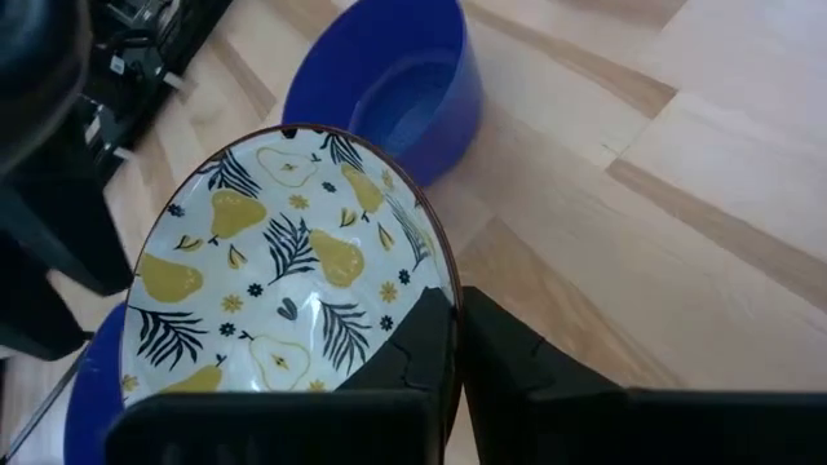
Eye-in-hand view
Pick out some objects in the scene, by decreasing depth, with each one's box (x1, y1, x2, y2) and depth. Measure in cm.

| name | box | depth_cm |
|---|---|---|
| blue plastic bowl | [63, 304, 125, 465] | 29.2 |
| blue plastic bowl | [283, 0, 482, 186] | 26.7 |

